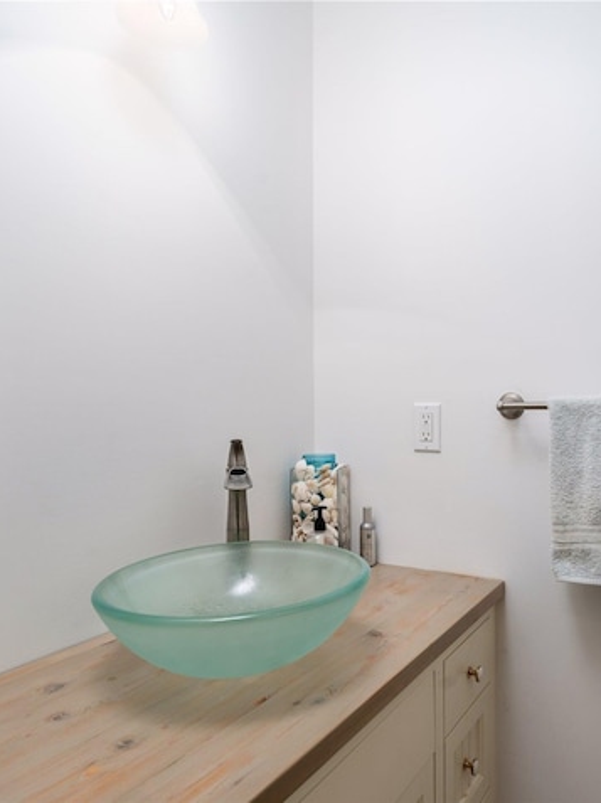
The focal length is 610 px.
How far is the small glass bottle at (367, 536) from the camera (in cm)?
148.7
